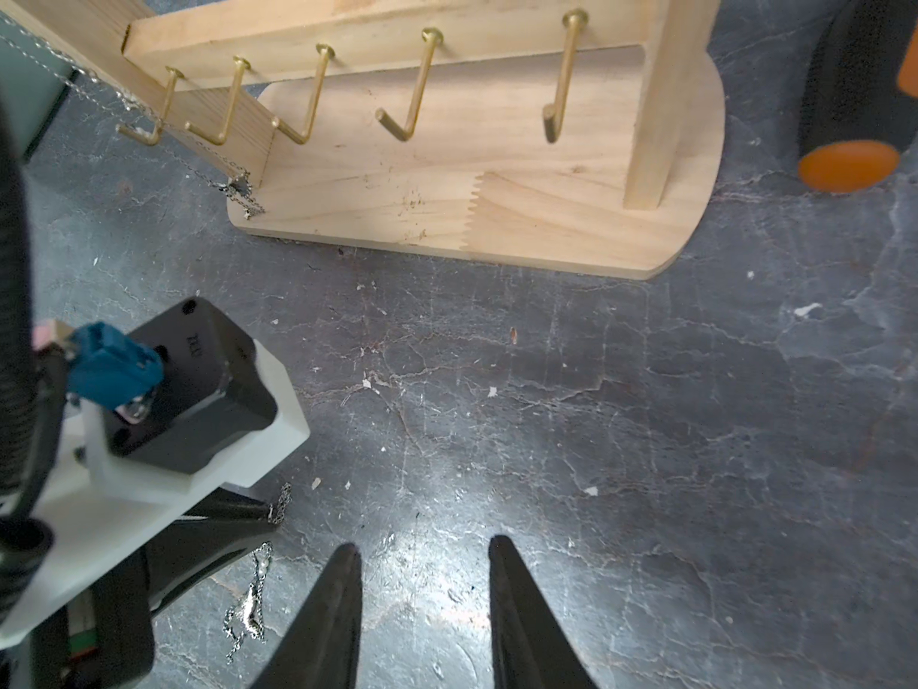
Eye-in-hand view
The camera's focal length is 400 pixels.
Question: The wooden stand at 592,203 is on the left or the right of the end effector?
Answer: right

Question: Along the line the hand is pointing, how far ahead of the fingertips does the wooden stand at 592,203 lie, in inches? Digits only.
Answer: 4.3

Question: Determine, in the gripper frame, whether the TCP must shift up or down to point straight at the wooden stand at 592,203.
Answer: up

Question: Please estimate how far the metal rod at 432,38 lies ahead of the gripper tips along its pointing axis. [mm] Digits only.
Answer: 81

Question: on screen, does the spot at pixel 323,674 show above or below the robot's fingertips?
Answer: below

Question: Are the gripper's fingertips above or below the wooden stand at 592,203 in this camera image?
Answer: below

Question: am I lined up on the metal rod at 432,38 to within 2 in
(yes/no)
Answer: no

